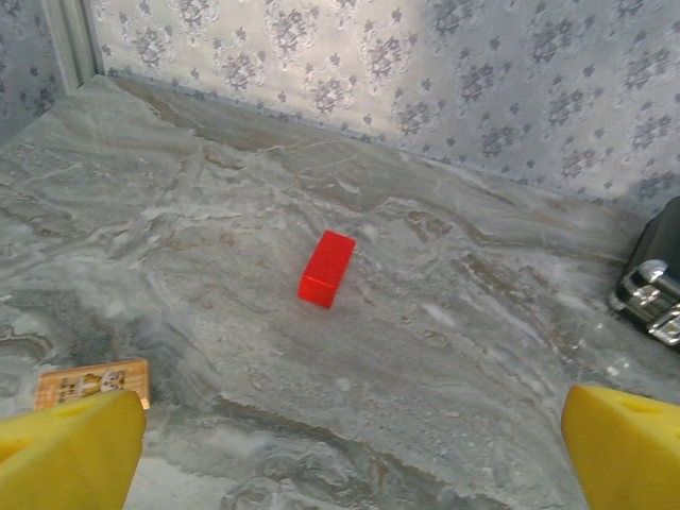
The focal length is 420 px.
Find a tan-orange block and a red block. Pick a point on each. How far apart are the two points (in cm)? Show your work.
Tan-orange block: pixel (94, 384), depth: about 25.3 cm
Red block: pixel (326, 269), depth: about 33.9 cm
Offset across the image: about 15.5 cm
Depth offset = 33.9 - 25.3 = 8.6 cm
Distance = sqrt(offset across the image^2 + depth offset^2) = sqrt(15.5^2 + 8.6^2) = 17.7 cm
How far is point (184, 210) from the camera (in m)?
0.390
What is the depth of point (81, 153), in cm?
41.2
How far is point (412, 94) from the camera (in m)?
0.521
